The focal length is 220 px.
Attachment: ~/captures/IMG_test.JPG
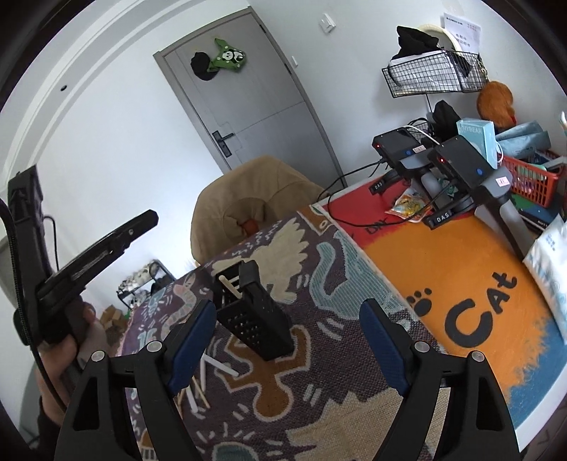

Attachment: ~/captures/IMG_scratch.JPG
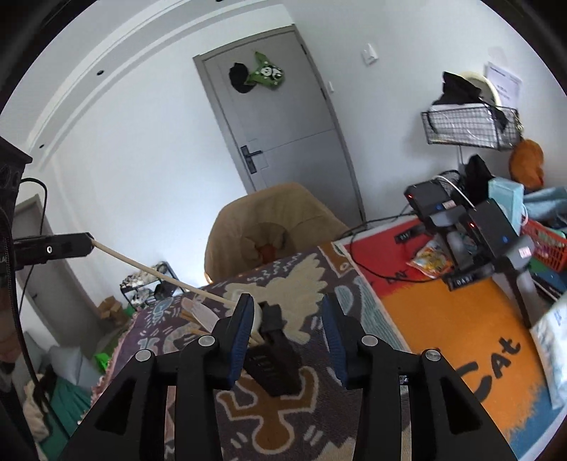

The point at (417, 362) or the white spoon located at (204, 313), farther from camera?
the white spoon located at (204, 313)

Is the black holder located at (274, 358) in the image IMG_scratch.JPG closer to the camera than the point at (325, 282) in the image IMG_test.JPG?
yes

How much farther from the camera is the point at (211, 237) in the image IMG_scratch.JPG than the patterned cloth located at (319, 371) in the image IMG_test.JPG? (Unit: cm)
59.6 cm

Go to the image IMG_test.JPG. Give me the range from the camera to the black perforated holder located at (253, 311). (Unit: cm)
22.5 cm

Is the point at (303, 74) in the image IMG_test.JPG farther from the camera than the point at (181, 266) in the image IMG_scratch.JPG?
no

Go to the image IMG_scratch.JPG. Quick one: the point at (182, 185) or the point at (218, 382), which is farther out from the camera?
the point at (182, 185)

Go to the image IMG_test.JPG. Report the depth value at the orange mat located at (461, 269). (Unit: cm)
23.7 cm

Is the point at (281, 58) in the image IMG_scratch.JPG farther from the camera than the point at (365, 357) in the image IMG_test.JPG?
yes

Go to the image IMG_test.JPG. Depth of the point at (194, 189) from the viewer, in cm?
165.6 cm

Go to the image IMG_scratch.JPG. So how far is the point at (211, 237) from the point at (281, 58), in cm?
151.0 cm

